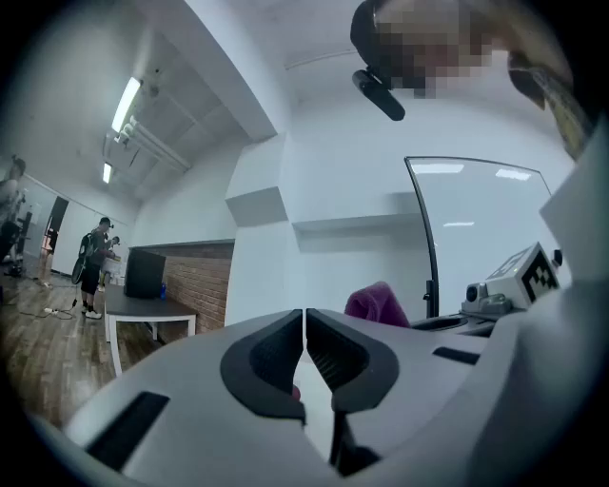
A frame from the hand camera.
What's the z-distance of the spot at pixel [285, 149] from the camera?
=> approximately 83.3 centimeters
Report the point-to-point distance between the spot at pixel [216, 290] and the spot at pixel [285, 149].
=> approximately 128.3 centimeters
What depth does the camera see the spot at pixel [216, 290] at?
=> approximately 115.0 centimeters
